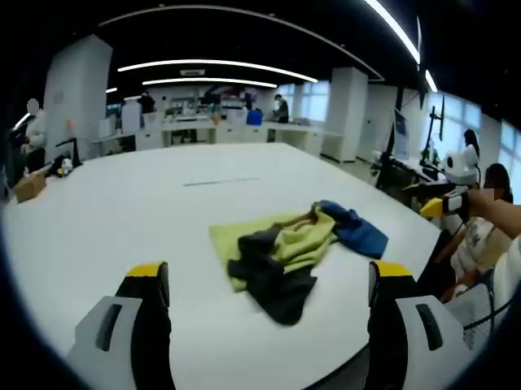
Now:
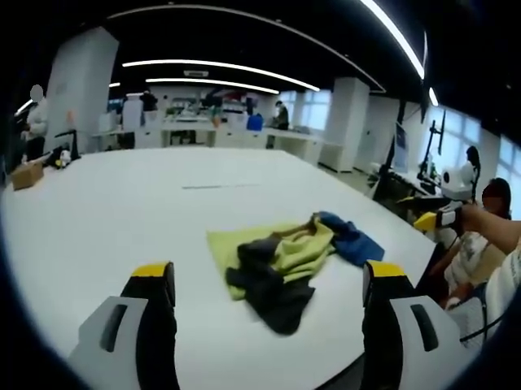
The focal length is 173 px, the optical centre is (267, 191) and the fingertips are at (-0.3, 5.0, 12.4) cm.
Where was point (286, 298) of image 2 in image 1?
[287, 289]
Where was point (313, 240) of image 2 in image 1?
[314, 229]
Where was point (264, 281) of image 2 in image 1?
[265, 272]
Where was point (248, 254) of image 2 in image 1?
[249, 246]
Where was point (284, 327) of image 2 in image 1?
[286, 318]
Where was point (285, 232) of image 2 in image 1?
[286, 223]
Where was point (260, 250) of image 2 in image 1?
[260, 241]
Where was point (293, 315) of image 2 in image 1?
[294, 306]
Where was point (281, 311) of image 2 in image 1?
[282, 302]
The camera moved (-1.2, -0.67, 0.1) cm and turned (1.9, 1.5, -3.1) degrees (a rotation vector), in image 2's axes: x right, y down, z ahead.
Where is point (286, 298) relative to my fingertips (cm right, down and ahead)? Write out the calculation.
In image 1: (287, 289)
Lens distortion: too large to triangulate
Depth ≈ 20.7 cm
Right of the camera ≈ 2.5 cm
Down from the camera ≈ 14.9 cm
Offset = (right, down, depth) - fingertips = (2.5, 14.9, 20.7) - (-0.3, 5.0, 12.4) = (2.8, 9.9, 8.3) cm
Would the fingertips close on that exact spot? no
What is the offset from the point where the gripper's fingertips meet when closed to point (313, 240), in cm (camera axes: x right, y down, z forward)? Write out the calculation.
In image 1: (314, 229)
Lens distortion: small
Corrected for the turn = (314, 229) rotated by (-1.9, -1.5, 3.1) degrees = (307, 237)
Disparity in x = 307 - 313 = -6 px, too small to triangulate
Depth ≈ 33.5 cm
Right of the camera ≈ 9.2 cm
Down from the camera ≈ 9.9 cm
Offset = (right, down, depth) - fingertips = (9.2, 9.9, 33.5) - (-0.3, 5.0, 12.4) = (9.5, 4.9, 21.1) cm
Would the fingertips close on that exact spot? no
